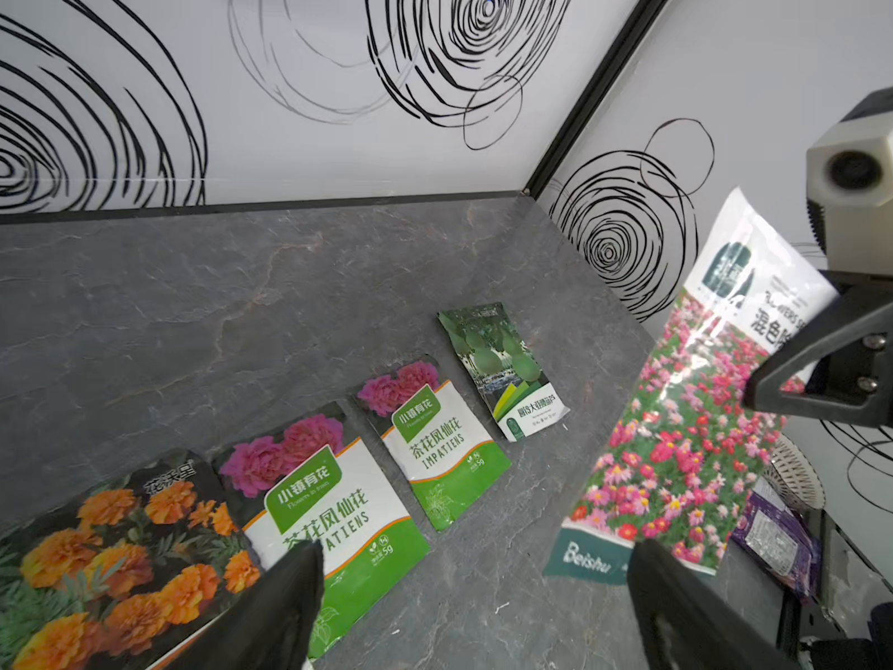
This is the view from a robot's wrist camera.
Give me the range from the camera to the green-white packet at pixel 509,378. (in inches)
It's 18.2 inches away.
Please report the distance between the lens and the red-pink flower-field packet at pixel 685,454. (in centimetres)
17.8 centimetres.
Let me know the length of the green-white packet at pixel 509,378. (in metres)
Approximately 0.173 metres.
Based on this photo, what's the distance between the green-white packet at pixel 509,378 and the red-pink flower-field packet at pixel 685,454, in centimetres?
approx 28.9 centimetres
